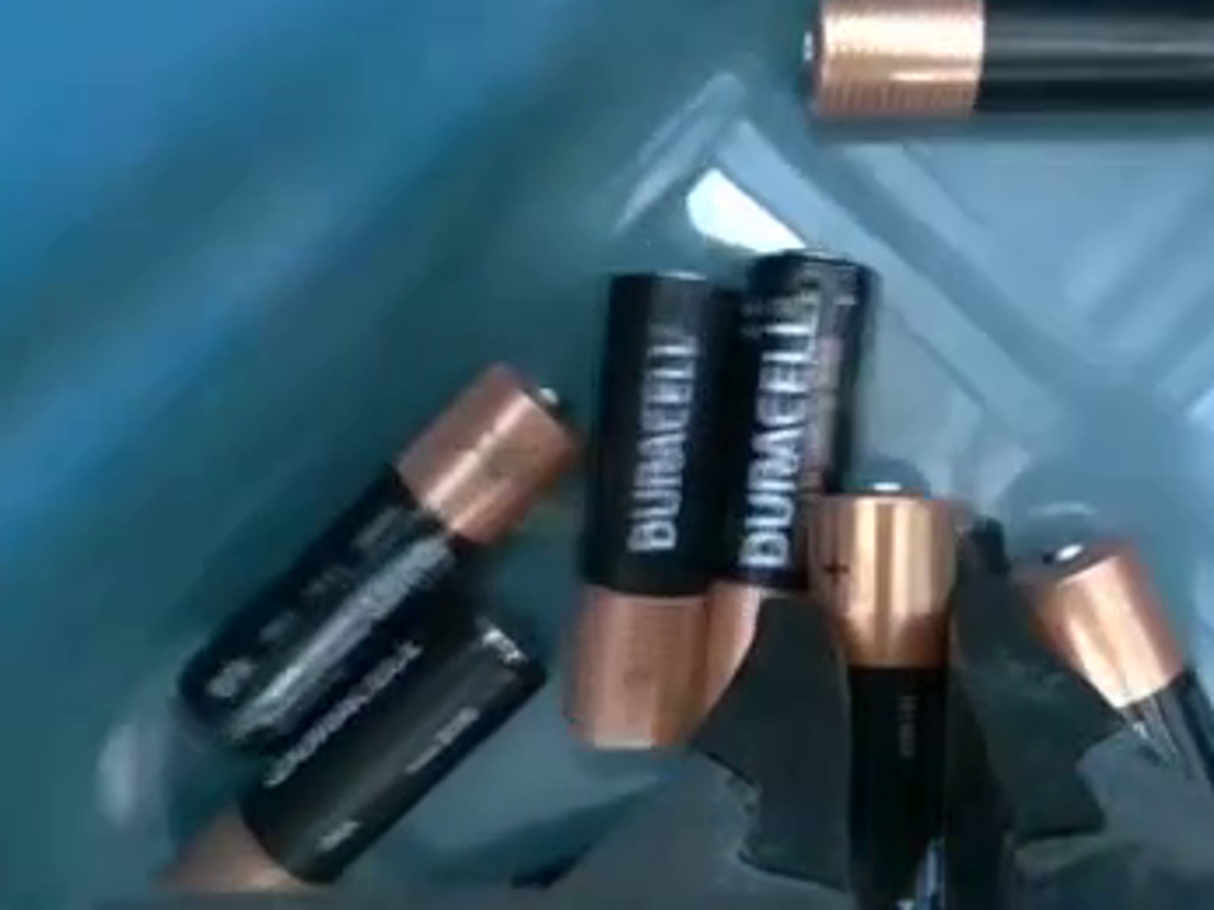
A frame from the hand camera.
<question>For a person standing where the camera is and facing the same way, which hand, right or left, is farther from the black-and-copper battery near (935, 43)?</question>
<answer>left</answer>
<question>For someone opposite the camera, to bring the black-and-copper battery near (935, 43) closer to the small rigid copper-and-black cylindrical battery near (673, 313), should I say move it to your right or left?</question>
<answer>right</answer>
